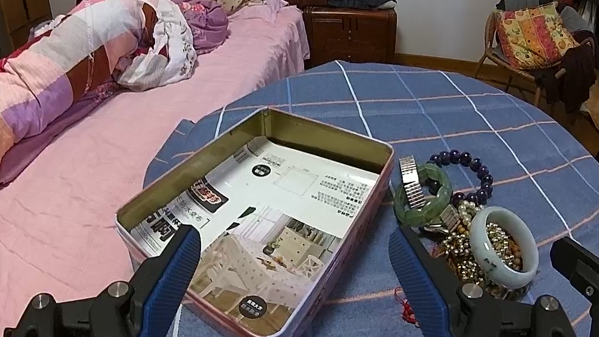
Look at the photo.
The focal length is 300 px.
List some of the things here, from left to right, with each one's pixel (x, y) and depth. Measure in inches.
1. wooden nightstand: [351, 35]; 62.9 in
2. silver wristwatch: [415, 193]; 9.8 in
3. green jade bangle: [431, 211]; 8.6 in
4. dark bead bracelet: [480, 197]; 9.8 in
5. pale jade bangle: [494, 269]; 6.2 in

